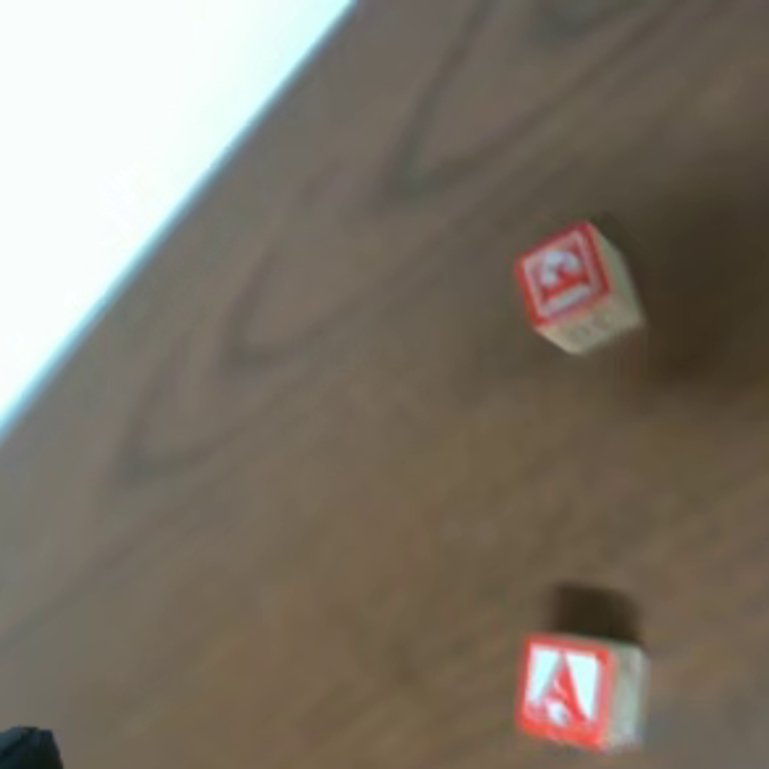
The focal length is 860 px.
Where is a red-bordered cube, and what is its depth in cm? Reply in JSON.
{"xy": [573, 271], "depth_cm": 28.4}
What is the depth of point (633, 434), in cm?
29.7
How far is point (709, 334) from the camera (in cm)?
28.8
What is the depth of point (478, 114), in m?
0.355
